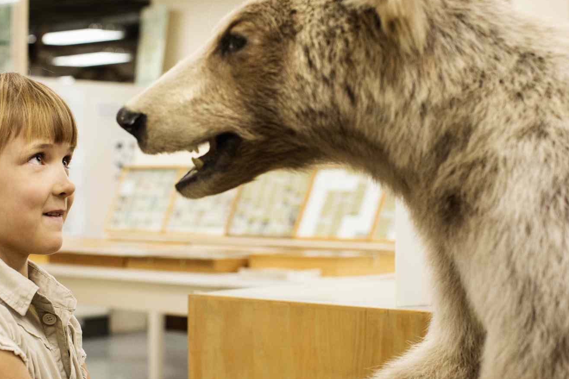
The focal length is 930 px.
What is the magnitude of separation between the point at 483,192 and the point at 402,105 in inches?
6.9

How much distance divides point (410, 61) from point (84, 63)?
579 inches

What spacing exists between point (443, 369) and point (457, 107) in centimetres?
42

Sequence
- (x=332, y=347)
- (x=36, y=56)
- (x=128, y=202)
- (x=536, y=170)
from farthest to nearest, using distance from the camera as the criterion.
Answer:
(x=36, y=56) → (x=128, y=202) → (x=332, y=347) → (x=536, y=170)

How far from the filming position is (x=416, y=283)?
1.90 meters

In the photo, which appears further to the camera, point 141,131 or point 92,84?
point 92,84

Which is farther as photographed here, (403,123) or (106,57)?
(106,57)

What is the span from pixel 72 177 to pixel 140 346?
1.71 meters

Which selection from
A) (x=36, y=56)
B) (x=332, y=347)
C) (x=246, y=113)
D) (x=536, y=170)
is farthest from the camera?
(x=36, y=56)

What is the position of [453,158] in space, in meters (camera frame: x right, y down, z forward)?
(0.22, -0.04, 1.24)

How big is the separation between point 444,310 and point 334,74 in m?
0.41

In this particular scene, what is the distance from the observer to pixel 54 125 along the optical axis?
1.52 m

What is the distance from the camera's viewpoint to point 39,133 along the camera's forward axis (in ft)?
4.91

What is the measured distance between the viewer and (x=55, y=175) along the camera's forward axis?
58.7 inches

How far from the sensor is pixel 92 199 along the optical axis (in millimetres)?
7761

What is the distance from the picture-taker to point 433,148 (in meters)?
1.27

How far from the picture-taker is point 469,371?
1.41 m

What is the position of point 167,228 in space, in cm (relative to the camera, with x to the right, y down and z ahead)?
(-80, 27, 634)

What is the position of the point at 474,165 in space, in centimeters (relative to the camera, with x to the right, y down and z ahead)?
(24, -3, 122)

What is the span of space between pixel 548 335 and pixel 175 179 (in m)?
5.49

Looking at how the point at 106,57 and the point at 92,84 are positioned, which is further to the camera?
the point at 106,57

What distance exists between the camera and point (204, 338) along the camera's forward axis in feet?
6.81

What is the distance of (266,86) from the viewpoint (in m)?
1.38
